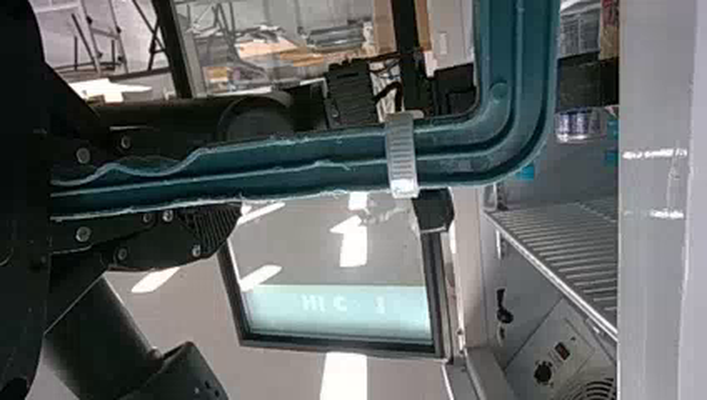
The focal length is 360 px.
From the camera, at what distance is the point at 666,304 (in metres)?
0.175

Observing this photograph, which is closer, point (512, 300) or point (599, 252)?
point (599, 252)

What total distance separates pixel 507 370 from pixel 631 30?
29.38 inches

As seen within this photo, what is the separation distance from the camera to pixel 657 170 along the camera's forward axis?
0.166 meters

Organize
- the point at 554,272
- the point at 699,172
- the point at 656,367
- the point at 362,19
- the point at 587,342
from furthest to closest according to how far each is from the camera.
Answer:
the point at 362,19, the point at 587,342, the point at 554,272, the point at 656,367, the point at 699,172

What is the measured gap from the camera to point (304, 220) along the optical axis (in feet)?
2.842

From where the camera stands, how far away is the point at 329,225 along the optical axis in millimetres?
849

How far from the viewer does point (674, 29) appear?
0.484 ft

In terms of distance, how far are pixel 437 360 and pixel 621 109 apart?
2.469 ft

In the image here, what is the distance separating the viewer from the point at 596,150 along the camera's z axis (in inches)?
25.00

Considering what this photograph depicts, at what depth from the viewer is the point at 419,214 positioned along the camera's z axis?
35.3cm

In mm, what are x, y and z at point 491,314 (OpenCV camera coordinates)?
(283, 239, 743)

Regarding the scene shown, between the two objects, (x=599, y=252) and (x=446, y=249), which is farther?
(x=446, y=249)

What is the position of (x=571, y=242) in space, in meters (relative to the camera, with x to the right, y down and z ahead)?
(0.300, 0.061, 0.496)

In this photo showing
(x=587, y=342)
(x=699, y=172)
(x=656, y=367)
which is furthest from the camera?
(x=587, y=342)

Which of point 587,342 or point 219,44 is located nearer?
point 587,342

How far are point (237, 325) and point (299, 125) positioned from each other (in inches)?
31.28

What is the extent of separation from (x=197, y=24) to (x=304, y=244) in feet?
1.908

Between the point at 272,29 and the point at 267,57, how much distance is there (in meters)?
0.062

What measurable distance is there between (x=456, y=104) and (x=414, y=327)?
2.106 ft

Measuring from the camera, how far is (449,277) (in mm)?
777

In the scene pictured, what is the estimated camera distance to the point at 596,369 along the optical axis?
1.919ft

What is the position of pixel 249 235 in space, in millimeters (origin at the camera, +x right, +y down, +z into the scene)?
(-267, 96, 925)
